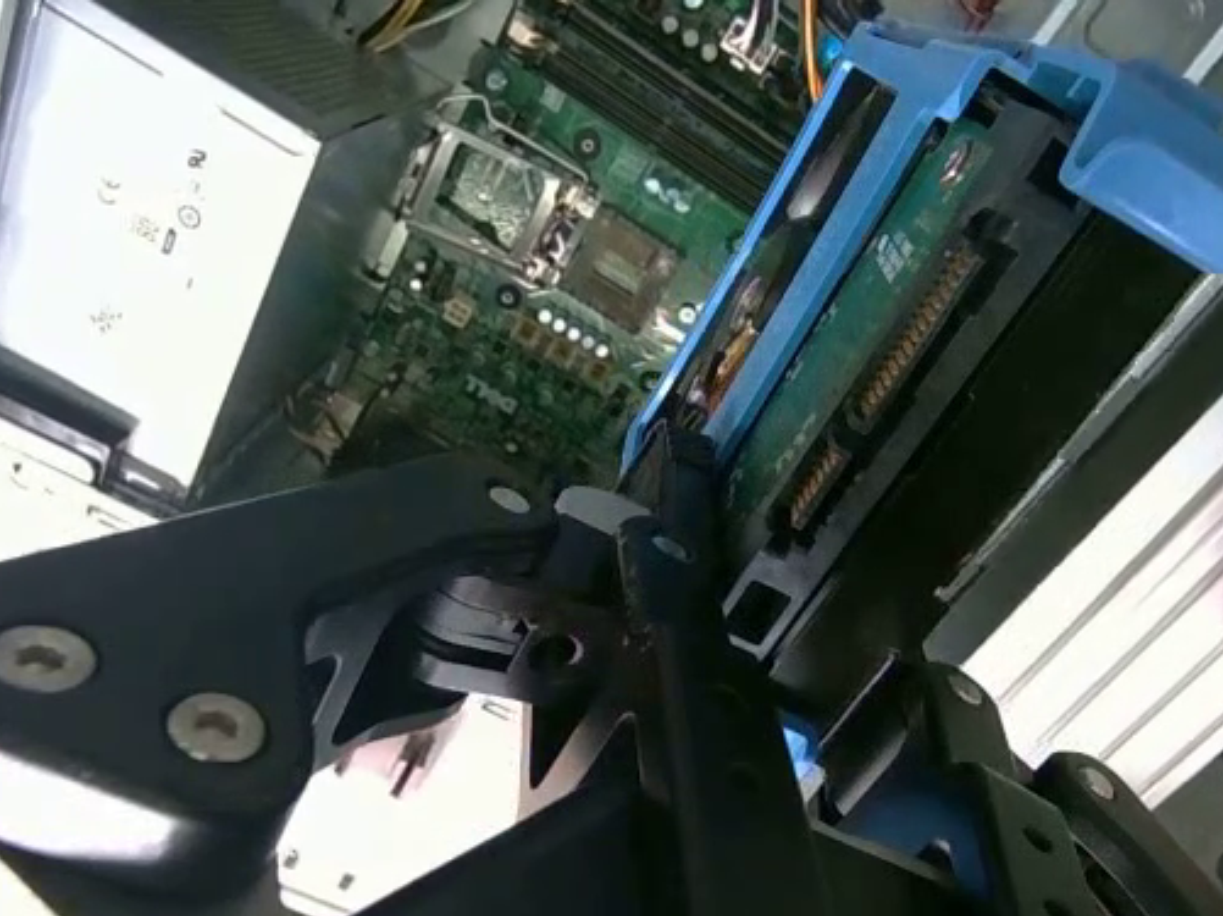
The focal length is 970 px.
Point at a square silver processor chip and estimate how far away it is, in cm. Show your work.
Pixel: (621, 269)
Edge pixels: (579, 245), (661, 295)
Size in pixels = √((661 − 579)² + (295 − 245)²) = 96 px
True size ≈ 4.1 cm
Depth = focal length × true size / size in pixels = 970 × 4.1 / 96 = 41.4 cm
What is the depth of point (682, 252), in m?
0.420
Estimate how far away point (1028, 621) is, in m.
0.542
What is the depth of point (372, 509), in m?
0.098
